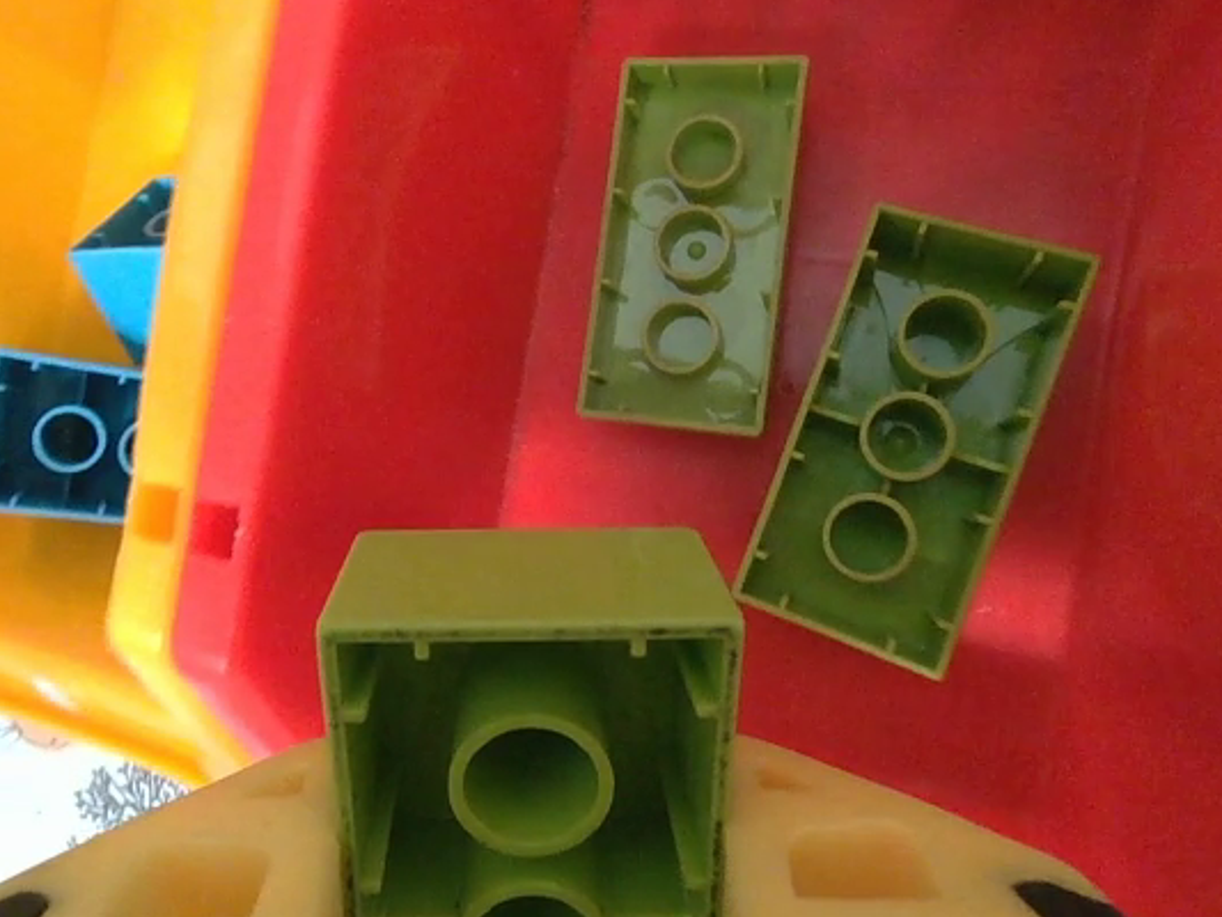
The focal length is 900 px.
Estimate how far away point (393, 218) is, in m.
0.12
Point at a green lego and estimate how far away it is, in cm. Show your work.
Pixel: (533, 810)
Opposite edges: (335, 762), (723, 762)
Apparent span = 723 - 335 = 388 px
Actual span ~ 2.9 cm
Distance = focal length * actual span / apparent span = 900 * 2.9 / 388 = 6.7 cm
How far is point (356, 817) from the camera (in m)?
0.07
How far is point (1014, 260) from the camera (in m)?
0.13
